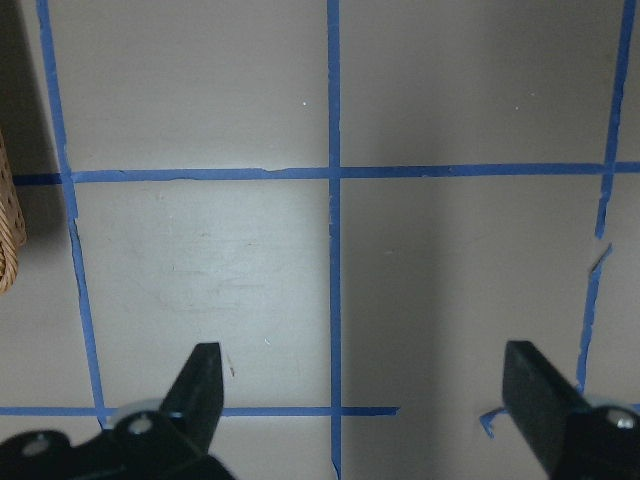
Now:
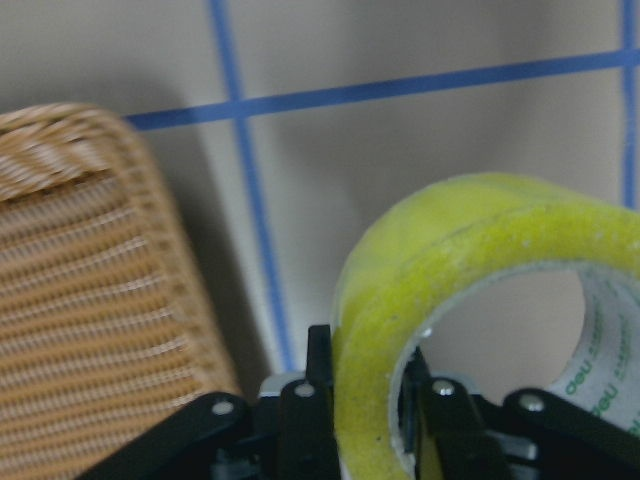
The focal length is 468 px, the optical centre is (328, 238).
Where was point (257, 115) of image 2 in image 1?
out of view
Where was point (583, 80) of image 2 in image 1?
out of view
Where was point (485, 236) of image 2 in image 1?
out of view
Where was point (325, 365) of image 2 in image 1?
on the gripper
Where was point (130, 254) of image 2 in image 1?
out of view
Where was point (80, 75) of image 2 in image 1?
out of view
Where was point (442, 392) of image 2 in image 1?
on the gripper
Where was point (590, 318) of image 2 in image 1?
out of view
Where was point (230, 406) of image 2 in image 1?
on the gripper
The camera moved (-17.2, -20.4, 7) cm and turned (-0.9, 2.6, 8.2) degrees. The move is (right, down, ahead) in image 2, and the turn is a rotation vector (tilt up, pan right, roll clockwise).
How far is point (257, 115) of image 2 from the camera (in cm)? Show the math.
Match in image 1: out of view, so can't triangulate
Estimated depth: about 27.9 cm
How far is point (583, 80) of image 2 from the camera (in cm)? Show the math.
Match in image 1: out of view, so can't triangulate
Estimated depth: about 28.8 cm
